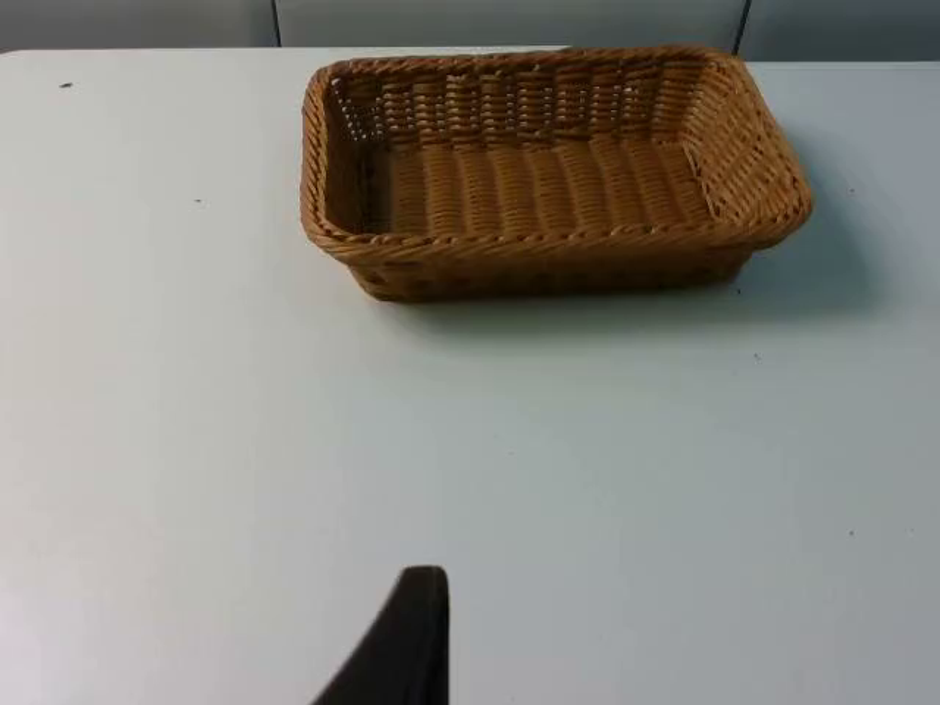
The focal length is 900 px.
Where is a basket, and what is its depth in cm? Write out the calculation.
Pixel: (544, 243)
Edge pixels: (300, 183), (800, 164)
Apparent size = √((800 - 300)² + (183 - 164)²) = 500 px
Physical size ≈ 29.7 cm
Depth = focal length · physical size / apparent size = 900 · 29.7 / 500 = 53.5 cm
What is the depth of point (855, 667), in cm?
41.2
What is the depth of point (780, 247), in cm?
60.1
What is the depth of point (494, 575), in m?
0.44
